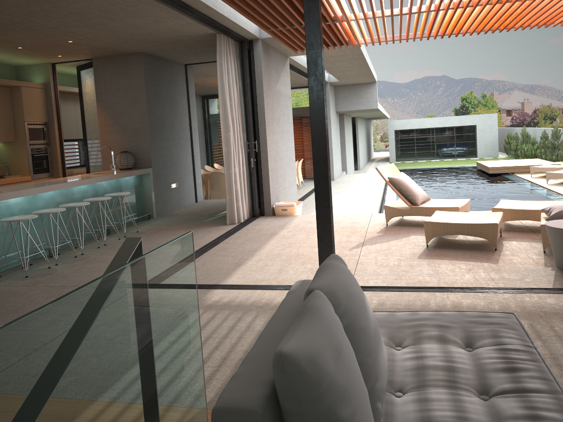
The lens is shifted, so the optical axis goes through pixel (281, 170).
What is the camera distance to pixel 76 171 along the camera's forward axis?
981 cm

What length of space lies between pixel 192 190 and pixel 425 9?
6094 mm

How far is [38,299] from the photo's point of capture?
14.5ft

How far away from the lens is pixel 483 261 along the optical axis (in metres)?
4.79

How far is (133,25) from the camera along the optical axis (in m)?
6.55

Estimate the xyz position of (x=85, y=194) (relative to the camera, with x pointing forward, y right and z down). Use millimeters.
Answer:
(7089, -2860, 358)

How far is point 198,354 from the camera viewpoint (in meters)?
2.03

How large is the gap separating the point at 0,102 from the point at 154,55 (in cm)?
273

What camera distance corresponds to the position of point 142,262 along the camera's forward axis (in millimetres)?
1630

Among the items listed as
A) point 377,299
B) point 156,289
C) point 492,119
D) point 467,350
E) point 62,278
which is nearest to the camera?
point 156,289

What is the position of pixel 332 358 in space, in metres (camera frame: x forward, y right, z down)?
(1.18, 0.13, 0.46)

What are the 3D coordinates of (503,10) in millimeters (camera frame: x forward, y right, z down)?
(6418, 2938, -2109)

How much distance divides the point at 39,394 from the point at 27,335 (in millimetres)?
153

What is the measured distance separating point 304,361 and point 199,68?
10518 millimetres

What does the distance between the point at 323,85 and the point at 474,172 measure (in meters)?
13.7

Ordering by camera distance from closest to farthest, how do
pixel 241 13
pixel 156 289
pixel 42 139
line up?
1. pixel 156 289
2. pixel 241 13
3. pixel 42 139

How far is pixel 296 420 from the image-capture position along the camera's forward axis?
1101 millimetres

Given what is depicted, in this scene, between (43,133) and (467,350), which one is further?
(43,133)

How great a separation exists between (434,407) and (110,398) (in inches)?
41.2

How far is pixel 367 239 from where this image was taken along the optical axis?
6.03 meters

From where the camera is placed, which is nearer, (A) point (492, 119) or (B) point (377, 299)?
(B) point (377, 299)

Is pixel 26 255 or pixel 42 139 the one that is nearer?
pixel 26 255

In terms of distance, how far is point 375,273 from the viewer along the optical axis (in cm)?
460
